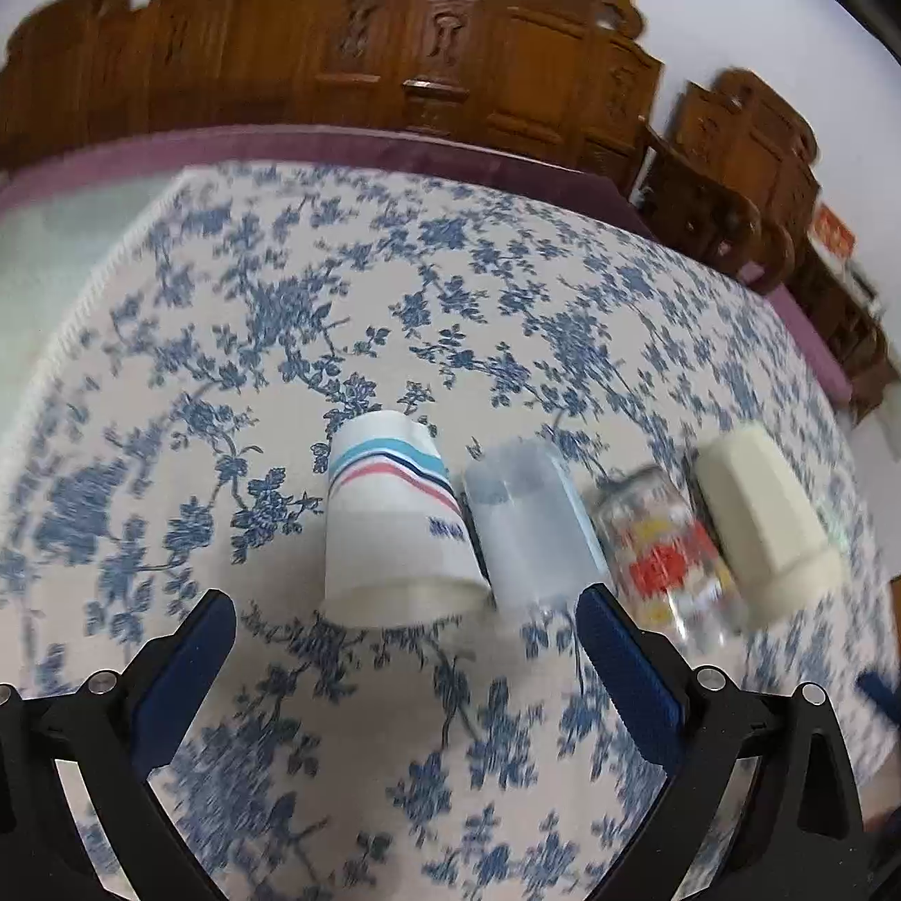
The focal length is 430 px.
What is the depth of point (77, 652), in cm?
15.8
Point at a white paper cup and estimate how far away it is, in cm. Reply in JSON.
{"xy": [401, 561], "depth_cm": 15.0}
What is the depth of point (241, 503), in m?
0.216
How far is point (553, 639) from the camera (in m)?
0.209
